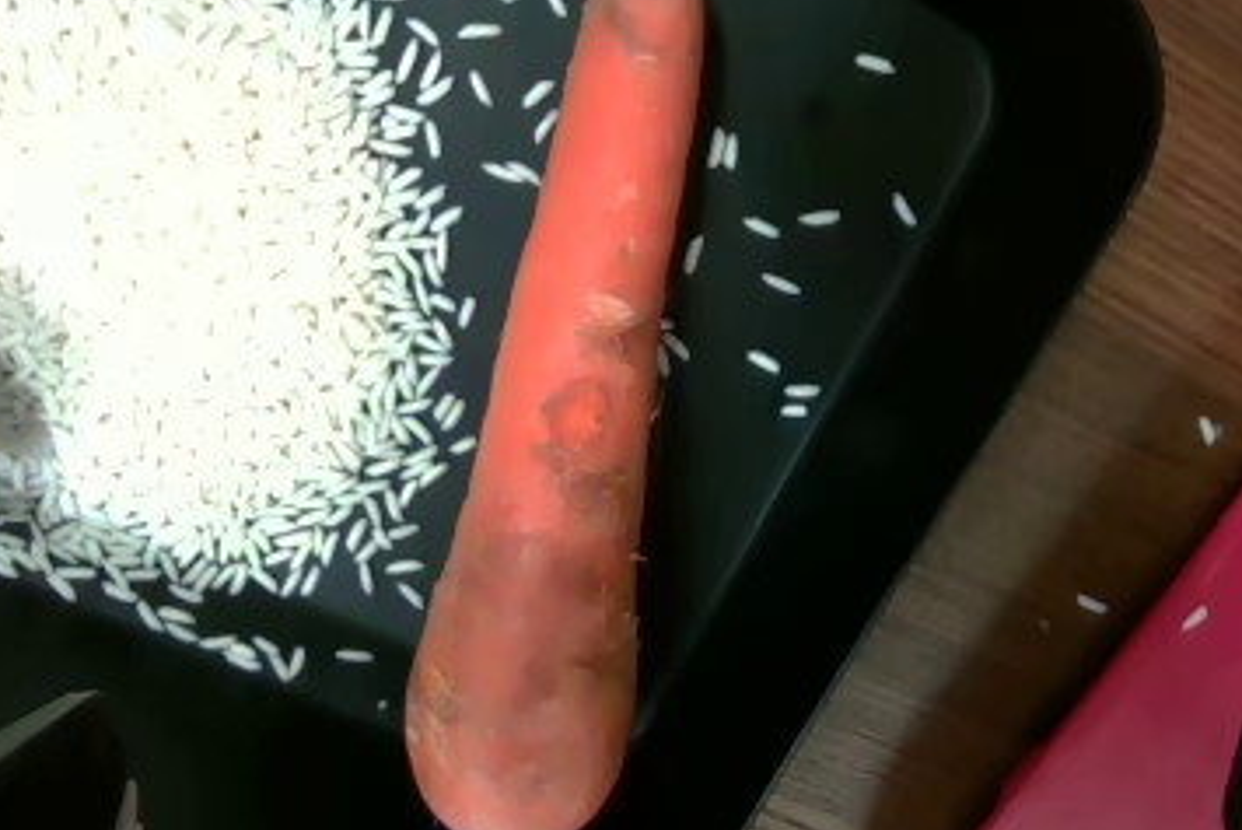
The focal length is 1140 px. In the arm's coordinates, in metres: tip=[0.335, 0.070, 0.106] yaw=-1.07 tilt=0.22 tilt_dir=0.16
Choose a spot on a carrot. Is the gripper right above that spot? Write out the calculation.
Carrot: at (565, 422)
Spot straight below the gripper: (641, 423)
Gap right in the picture ~ -0.012 m
Gap up in the picture ~ 0.001 m
Picture right, in the arm's axes = (cos(yaw), sin(yaw)) = (cos(-1.07), sin(-1.07)) = (0.480, -0.877)
Picture up, in the arm's axes = (-sin(yaw), cos(yaw)) = (0.877, 0.480)
Move = gap right * picture right + gap up * picture up = -0.012 * (0.480, -0.877) + 0.001 * (0.877, 0.480) = (-0.005, 0.011) m
Target = tip + move = (0.335, 0.070) + (-0.005, 0.011) = (0.330, 0.081) m
Length of the move = sqrt((-0.005)**2 + 0.011**2) = 0.012 m
Lined up (within 0.02 m)? 0.012 < 0.02, so yes
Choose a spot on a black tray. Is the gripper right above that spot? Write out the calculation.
Black tray: at (970, 106)
Spot straight below the gripper: (641, 423)
Gap right in the picture ~ 0.058 m
Gap up in the picture ~ 0.050 m
Picture right, in the arm's axes = (cos(yaw), sin(yaw)) = (cos(-1.07), sin(-1.07)) = (0.480, -0.877)
Picture up, in the arm's axes = (-sin(yaw), cos(yaw)) = (0.877, 0.480)
Move = gap right * picture right + gap up * picture up = 0.058 * (0.480, -0.877) + 0.050 * (0.877, 0.480) = (0.072, -0.027) m
Target = tip + move = (0.335, 0.070) + (0.072, -0.027) = (0.407, 0.043) m
Length of the move = sqrt(0.072**2 + (-0.027)**2) = 0.077 m
Lined up (within 0.02 m)? 0.077 >= 0.02, so no
